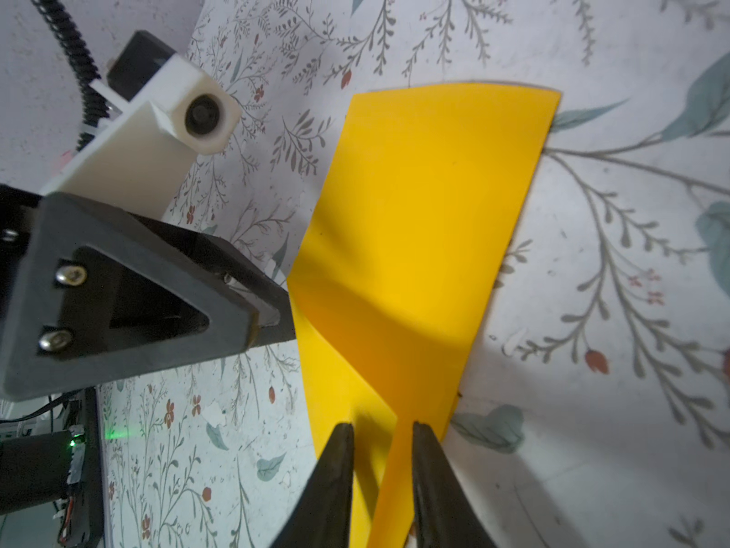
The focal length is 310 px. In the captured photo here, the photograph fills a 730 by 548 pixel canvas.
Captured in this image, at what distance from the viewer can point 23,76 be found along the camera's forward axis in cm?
40.3

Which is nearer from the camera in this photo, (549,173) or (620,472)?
(620,472)

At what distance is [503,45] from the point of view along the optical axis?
11.6 centimetres

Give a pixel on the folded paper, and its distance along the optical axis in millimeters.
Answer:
(421, 213), 123 millimeters

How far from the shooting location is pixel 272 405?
17.3 centimetres

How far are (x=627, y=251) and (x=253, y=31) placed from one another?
1.086 feet

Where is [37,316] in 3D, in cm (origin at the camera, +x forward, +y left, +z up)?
(10.8, 10.7, -1.3)

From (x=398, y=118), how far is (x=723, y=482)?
0.15m

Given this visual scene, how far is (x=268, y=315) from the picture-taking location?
6.11 inches

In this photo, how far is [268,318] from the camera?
0.15 metres

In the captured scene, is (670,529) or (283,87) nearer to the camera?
(670,529)

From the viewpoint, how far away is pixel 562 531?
0.08 meters

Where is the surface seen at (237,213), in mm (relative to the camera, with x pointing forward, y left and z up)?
(237, 95, 43)

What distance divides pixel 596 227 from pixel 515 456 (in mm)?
70

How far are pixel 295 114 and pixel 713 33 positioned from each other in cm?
19.9

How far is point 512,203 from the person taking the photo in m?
0.10

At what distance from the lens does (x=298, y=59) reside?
21.9cm

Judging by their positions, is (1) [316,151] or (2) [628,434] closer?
(2) [628,434]
